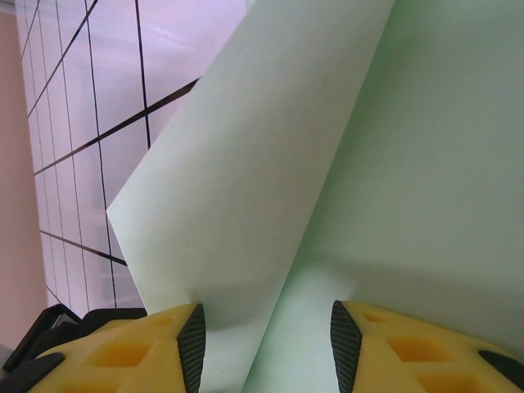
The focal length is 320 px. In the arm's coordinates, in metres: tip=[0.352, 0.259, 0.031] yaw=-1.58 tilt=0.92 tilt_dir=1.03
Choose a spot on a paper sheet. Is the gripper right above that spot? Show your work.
Paper sheet: pixel (210, 214)
Spot straight below the gripper: (315, 301)
Gap right in the picture ≈ -0.015 m
Gap up in the picture ≈ 0.030 m
Picture right, in the arm's axes = (cos(yaw), sin(yaw)) = (cos(-1.58), sin(-1.58)) = (-0.009, -1.000)
Picture up, in the arm's axes = (-sin(yaw), cos(yaw)) = (1.000, -0.009)
Move = gap right × picture right + gap up × picture up = -0.015 × (-0.009, -1.000) + 0.030 × (1.000, -0.009) = (0.030, 0.015) m
Goal = tip + move = (0.352, 0.259) + (0.030, 0.015) = (0.382, 0.274) m
Length of the move = √(0.030² + 0.015²) = 0.034 m
Lined up (within 0.02 m)? 0.034 ≥ 0.02, so no
